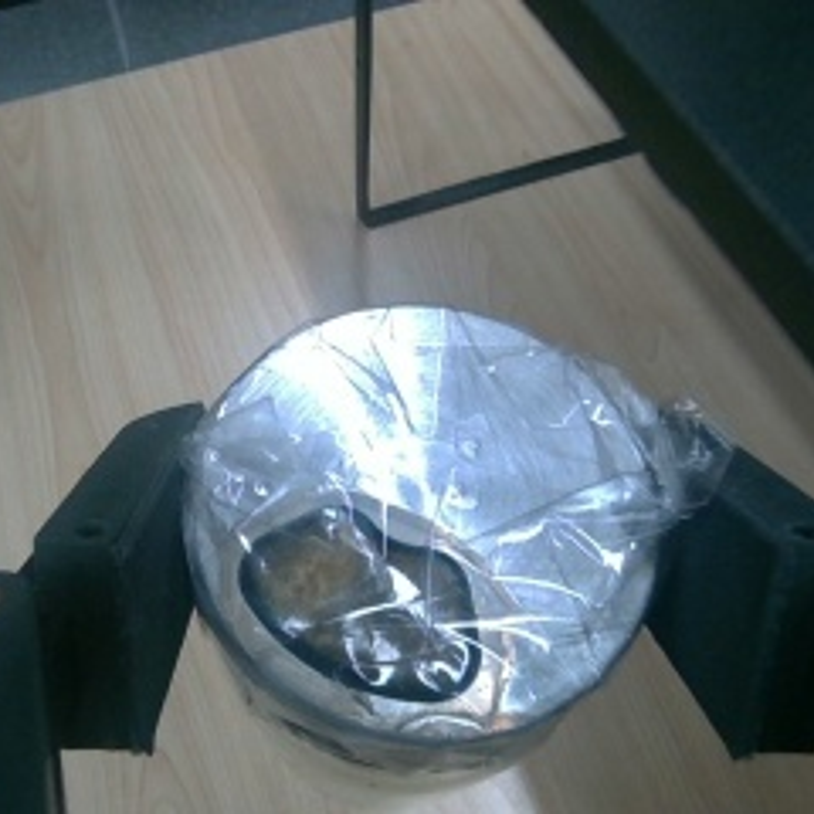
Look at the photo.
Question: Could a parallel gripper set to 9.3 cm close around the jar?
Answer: Yes

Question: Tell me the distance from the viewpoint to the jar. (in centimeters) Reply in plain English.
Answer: The jar sits about 8.3 cm away.

